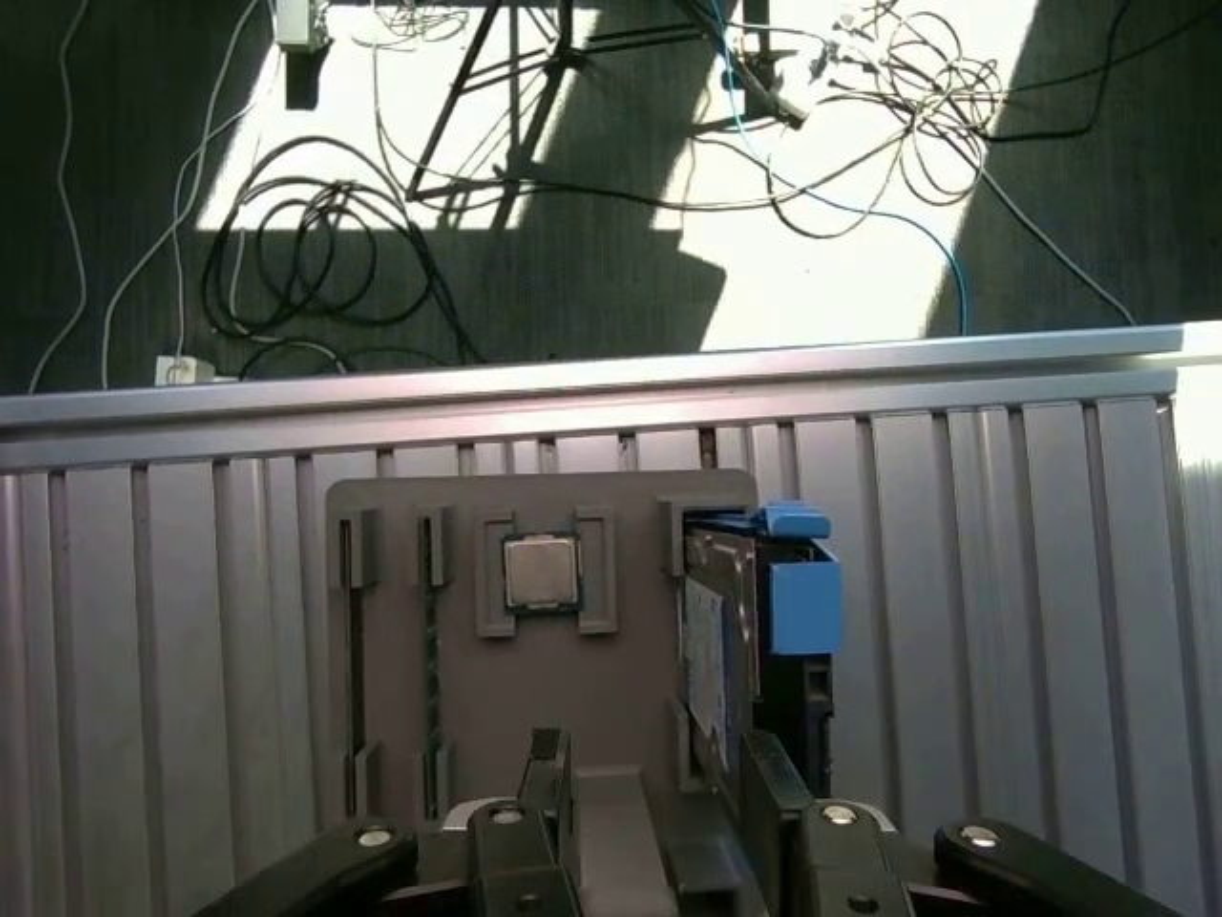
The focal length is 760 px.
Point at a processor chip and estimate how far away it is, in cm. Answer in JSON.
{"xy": [539, 568], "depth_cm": 35.1}
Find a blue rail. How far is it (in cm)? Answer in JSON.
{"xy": [802, 598], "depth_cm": 21.6}
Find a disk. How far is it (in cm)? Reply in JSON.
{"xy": [711, 660], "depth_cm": 28.1}
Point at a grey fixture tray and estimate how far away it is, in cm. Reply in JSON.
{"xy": [631, 707], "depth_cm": 36.0}
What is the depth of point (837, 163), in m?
1.25
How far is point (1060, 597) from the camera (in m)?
0.38
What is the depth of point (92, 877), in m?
0.35
